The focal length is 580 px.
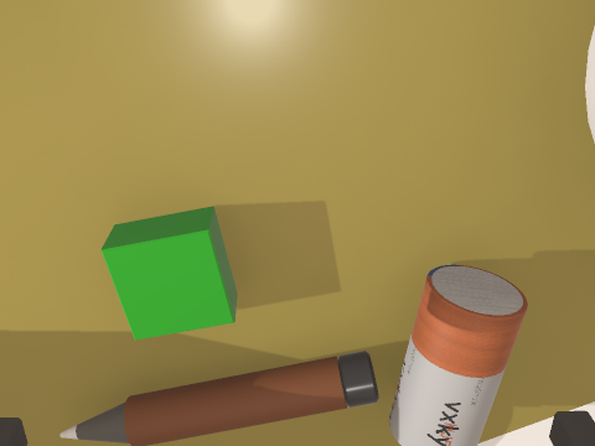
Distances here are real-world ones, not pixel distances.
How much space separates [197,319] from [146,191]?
36 millimetres

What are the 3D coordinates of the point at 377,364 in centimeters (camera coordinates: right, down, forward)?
(2.5, 4.4, 17.8)

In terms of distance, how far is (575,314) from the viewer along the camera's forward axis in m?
0.173

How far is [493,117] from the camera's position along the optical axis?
146mm

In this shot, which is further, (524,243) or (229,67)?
(524,243)

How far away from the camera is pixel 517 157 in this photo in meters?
0.151

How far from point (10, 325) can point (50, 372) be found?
0.063 feet

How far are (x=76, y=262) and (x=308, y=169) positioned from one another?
69 mm

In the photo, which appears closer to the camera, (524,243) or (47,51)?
(47,51)

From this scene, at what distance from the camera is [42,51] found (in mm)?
133

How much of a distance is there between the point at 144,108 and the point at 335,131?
0.156ft

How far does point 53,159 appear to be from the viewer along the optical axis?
0.144m

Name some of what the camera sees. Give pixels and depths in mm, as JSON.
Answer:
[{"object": "block", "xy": [171, 273], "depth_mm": 143}, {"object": "marker", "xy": [236, 402], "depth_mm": 164}, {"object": "battery", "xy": [455, 357], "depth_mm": 147}]

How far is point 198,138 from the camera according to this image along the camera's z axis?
0.472 ft

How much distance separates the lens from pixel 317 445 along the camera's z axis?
19.1 cm

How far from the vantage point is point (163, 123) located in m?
0.142

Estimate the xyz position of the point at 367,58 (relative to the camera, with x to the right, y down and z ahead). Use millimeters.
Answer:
(17, -39, 138)
